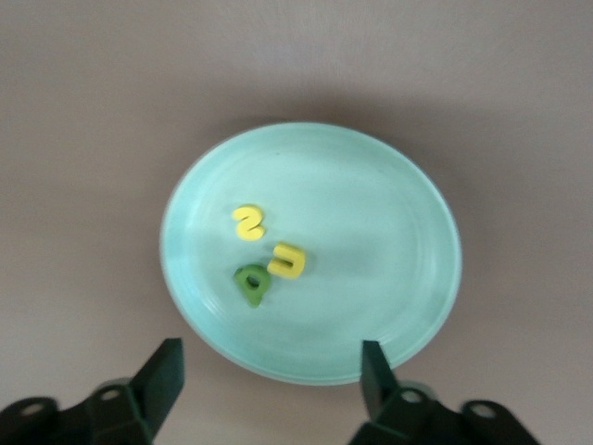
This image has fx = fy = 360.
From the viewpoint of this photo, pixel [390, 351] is 0.268m away.
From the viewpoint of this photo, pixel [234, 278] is 0.273m away.
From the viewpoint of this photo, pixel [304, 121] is 0.229m away.
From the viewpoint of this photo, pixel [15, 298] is 0.322m away.
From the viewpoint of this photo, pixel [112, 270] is 0.296m away.
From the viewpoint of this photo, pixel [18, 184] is 0.274m away.
